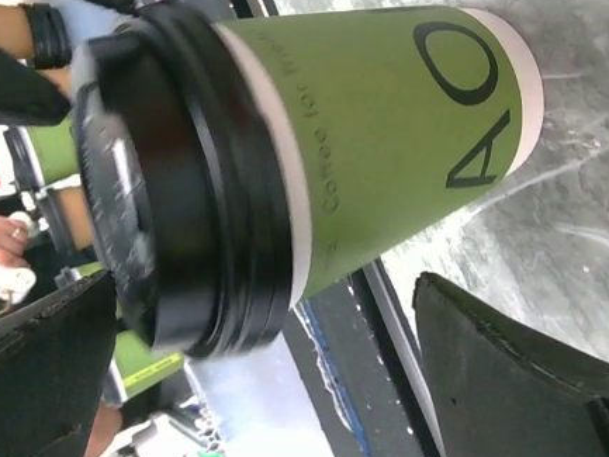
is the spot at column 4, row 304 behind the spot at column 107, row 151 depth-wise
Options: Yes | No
Yes
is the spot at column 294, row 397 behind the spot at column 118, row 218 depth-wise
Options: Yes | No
Yes
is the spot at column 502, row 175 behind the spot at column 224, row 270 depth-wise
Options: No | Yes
Yes
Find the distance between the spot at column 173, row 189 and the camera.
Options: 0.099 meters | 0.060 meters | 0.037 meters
0.099 meters
